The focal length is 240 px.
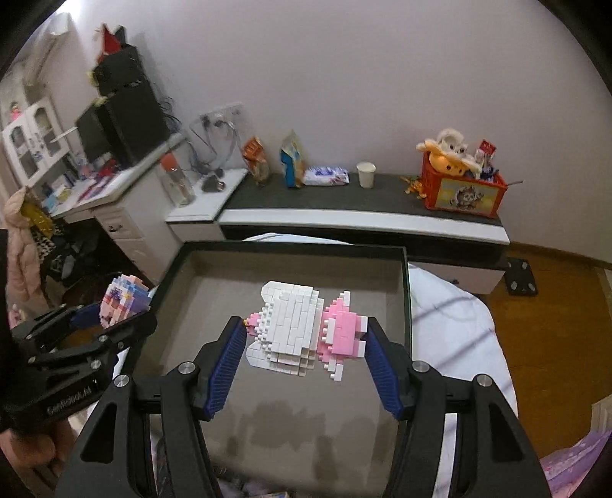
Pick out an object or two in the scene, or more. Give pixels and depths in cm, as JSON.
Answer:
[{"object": "striped bed", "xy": [451, 318], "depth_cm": 22.0}]

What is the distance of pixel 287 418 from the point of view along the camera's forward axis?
0.617 feet

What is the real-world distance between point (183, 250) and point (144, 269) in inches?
42.27

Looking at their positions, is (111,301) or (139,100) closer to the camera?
(111,301)

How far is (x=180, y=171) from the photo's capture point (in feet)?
2.927

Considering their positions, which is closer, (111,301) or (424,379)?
(424,379)

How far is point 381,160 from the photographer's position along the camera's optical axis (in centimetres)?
92.7

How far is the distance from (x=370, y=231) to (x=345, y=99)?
542 millimetres

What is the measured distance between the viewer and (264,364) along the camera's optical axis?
0.099 metres

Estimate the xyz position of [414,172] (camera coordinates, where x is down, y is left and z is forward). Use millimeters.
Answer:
(-408, -510, 922)

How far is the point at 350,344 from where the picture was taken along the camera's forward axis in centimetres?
9.7

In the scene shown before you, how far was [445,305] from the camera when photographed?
0.231 metres

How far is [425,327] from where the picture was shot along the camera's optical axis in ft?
0.728

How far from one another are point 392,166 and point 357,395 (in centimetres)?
99.1

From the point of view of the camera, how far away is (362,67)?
63.4cm

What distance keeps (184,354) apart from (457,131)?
915mm

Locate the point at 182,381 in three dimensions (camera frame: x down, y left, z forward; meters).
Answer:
(0.039, 0.040, 0.064)
